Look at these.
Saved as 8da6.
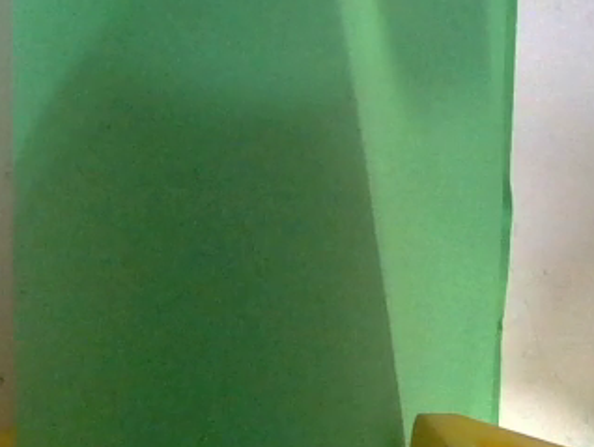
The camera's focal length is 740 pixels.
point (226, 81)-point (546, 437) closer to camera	point (226, 81)
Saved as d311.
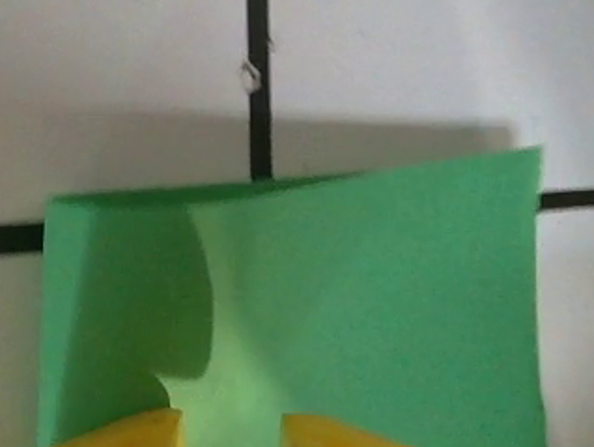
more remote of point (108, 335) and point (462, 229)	point (462, 229)
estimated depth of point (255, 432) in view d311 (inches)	4
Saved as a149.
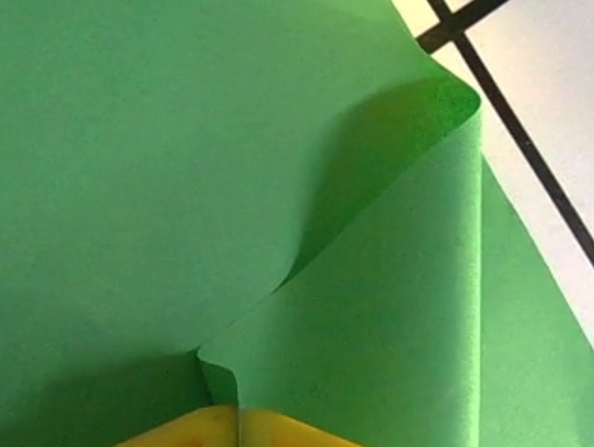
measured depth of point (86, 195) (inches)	4
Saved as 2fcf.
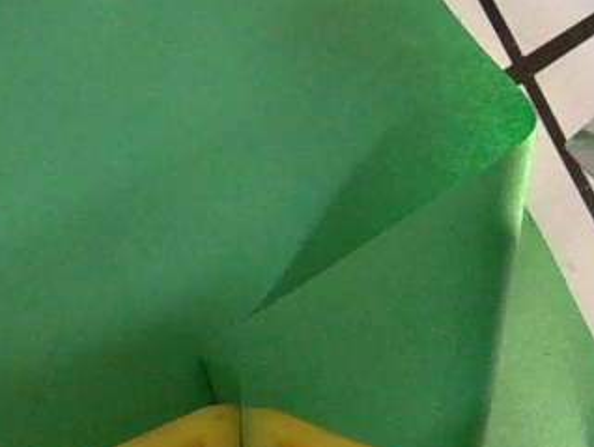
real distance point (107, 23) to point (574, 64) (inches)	4
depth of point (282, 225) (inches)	4
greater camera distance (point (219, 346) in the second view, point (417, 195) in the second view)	point (417, 195) in the second view
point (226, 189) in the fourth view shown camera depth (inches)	4
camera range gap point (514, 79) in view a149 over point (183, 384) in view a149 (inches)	2
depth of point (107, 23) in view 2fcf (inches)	4
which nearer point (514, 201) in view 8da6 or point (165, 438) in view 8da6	point (165, 438) in view 8da6
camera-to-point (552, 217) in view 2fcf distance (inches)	6
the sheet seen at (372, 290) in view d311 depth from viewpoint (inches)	5
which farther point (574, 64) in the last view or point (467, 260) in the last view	point (574, 64) in the last view
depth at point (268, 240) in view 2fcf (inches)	4
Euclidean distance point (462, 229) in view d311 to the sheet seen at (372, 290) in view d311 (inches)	1
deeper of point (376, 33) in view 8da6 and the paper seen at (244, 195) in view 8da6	point (376, 33) in view 8da6
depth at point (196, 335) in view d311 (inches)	4
